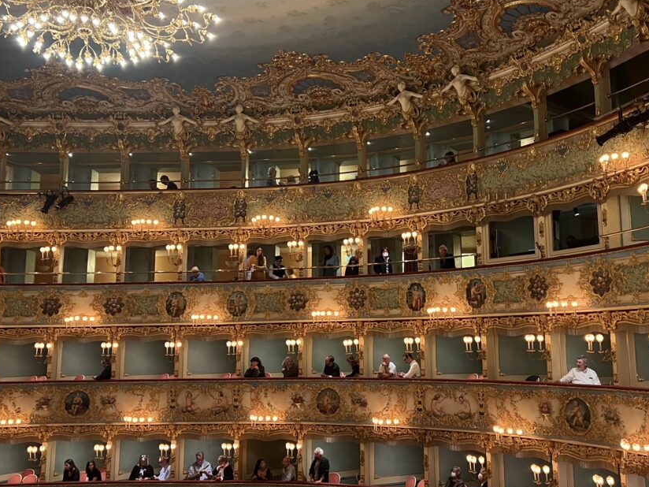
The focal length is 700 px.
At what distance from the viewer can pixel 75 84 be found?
22.2 meters

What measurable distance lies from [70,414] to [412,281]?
450 inches

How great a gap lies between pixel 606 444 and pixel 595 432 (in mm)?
403

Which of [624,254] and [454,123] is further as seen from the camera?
[454,123]

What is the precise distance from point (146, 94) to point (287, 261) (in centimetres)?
744

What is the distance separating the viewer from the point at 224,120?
951 inches

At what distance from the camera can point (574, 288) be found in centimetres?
1613

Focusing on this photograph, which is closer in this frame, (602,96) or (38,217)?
(602,96)

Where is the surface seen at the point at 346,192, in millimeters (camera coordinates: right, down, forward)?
(736, -1641, 22498)

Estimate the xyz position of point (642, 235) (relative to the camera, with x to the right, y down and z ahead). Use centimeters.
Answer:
(815, -21, 1748)

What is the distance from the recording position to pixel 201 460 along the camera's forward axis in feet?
71.2

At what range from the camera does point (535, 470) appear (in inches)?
643

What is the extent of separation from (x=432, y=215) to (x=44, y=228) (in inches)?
512

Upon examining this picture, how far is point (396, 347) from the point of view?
2269cm

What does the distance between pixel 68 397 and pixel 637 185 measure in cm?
1764

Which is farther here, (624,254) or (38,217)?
(38,217)

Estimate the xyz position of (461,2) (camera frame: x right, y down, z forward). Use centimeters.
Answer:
(327, -576, 1644)

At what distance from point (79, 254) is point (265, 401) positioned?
959cm

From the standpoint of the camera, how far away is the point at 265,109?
23.8m

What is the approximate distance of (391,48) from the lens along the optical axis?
19240 millimetres

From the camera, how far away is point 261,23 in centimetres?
1787
